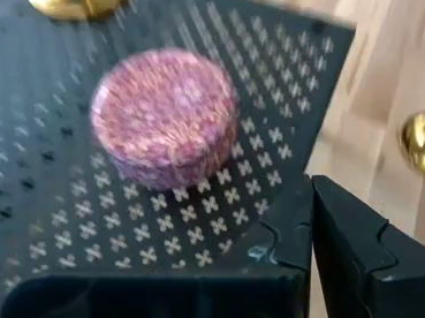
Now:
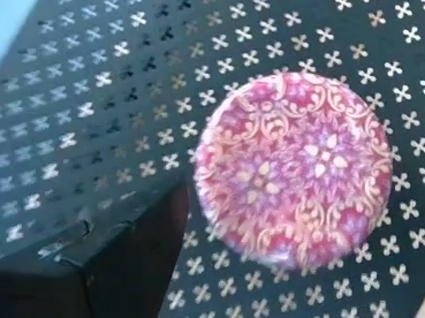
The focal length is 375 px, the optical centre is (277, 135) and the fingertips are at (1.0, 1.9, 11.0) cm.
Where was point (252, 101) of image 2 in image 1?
[136, 68]
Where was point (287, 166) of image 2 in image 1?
[160, 102]
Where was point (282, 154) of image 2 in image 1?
[157, 96]
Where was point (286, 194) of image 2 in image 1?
[159, 119]
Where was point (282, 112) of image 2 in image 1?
[157, 70]
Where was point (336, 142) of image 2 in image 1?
[194, 82]
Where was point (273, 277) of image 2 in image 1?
[153, 205]
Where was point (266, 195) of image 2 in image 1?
[145, 121]
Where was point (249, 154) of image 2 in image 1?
[133, 99]
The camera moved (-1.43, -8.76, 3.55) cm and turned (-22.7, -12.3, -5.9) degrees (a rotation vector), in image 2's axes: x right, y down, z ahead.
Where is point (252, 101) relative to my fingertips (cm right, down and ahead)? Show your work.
Match in image 1: (136, 68)
Lens distortion: small
Corrected for the turn = (136, 68) rotated by (22.7, 12.3, 5.9) degrees = (224, -110)
Parallax in y = -110 - 101 = -211 px
Pixels from centre = -110 - 135 = -245 px
Depth = (focal length * move down - pixels from centre * move ahead) / parallax = (375 * (-8.76) - (-245) * 3.55) / (-211) = (-3285 - (-869.75)) / (-211) = -2415.25 / (-211) = 11.4 cm
Right of the camera = (x - centre x) * depth / focal length = (252 - 277) * 11.4 / 375 = -0.8 cm
Down from the camera = (y - centre y) * depth / focal length = (101 - 135) * 11.4 / 375 = -1.0 cm
From the fingertips = (right, down, depth) - fingertips = (-0.8, -1.0, 11.4) - (1.0, 1.9, 11.0) = (-1.8, -2.9, 0.4) cm
Would closing now pinch that exact spot? no
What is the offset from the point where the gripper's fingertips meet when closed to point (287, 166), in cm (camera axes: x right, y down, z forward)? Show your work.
Match in image 1: (160, 102)
Lens distortion: small
Corrected for the turn = (160, 102) rotated by (22.7, 12.3, 5.9) degrees = (248, -66)
Parallax in y = -66 - 166 = -232 px
Pixels from centre = -66 - 135 = -201 px
Depth = (focal length * move down - pixels from centre * move ahead) / parallax = (375 * (-8.76) - (-201) * 3.55) / (-232) = (-3285 - (-713.55)) / (-232) = -2571.45 / (-232) = 11.1 cm
Right of the camera = (x - centre x) * depth / focal length = (287 - 277) * 11.1 / 375 = 0.3 cm
Down from the camera = (y - centre y) * depth / focal length = (166 - 135) * 11.1 / 375 = 0.9 cm
From the fingertips = (right, down, depth) - fingertips = (0.3, 0.9, 11.1) - (1.0, 1.9, 11.0) = (-0.7, -1.0, 0.1) cm
Would closing now pinch that exact spot? yes
